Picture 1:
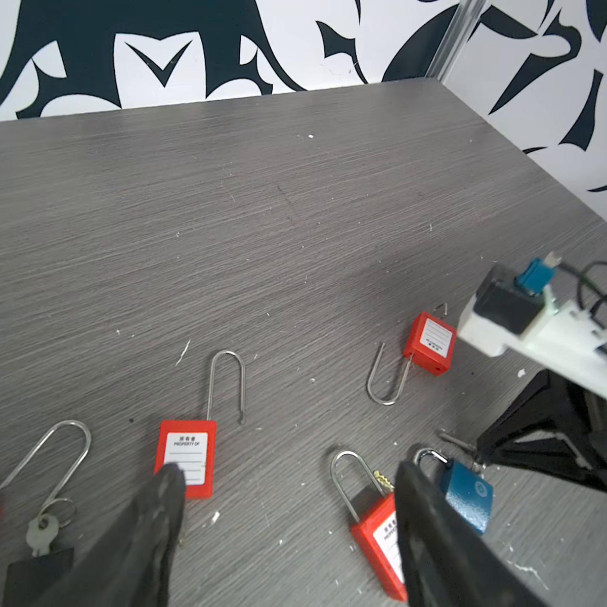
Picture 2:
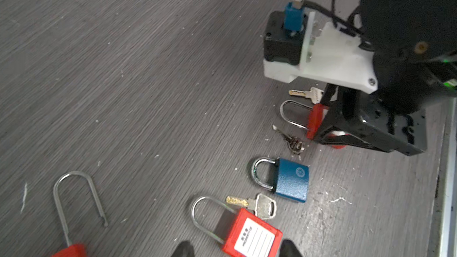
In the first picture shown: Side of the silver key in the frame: left.
